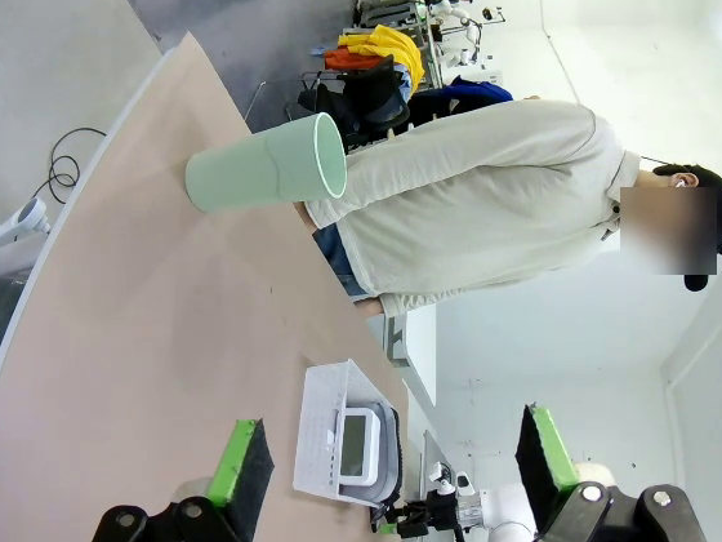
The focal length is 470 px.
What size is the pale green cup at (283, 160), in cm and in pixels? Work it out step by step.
Actual size ≈ 17.1 cm
Endpoints: (185, 172), (343, 153)
Size in pixels = sqrt((343 - 185)^2 + (172 - 153)^2) = 159 px
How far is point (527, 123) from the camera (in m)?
0.774
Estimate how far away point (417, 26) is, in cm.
347.9
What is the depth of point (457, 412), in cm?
376.0
